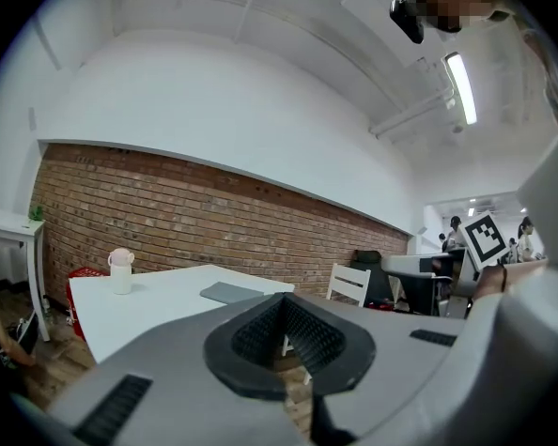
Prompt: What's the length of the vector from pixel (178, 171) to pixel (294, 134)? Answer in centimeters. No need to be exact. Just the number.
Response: 99

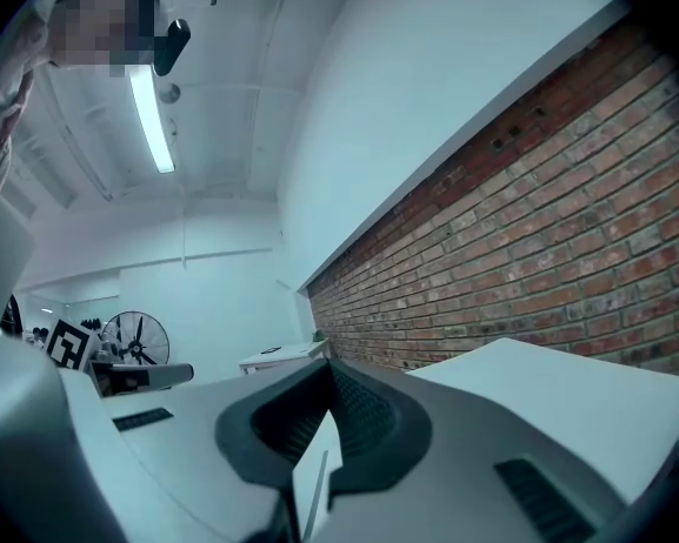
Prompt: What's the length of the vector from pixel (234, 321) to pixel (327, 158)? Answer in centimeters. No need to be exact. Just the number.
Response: 209

